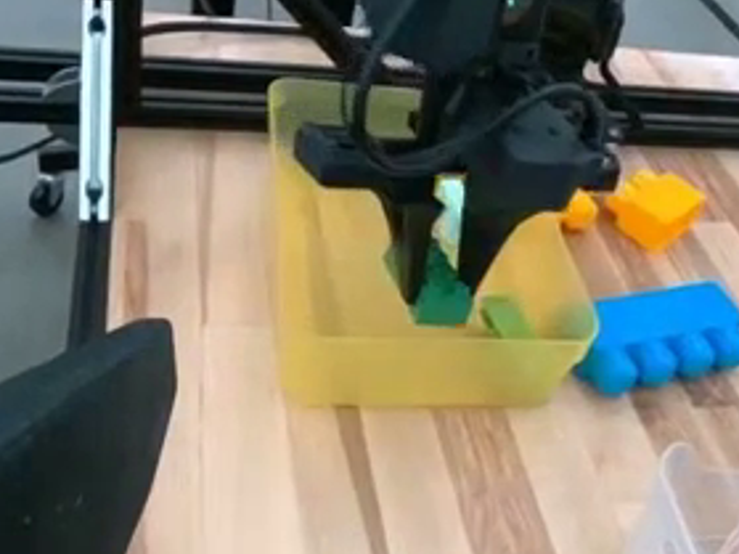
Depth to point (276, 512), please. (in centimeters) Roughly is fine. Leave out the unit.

46

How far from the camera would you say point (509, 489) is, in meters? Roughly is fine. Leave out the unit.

0.49

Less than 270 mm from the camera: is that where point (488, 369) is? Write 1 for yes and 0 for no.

0

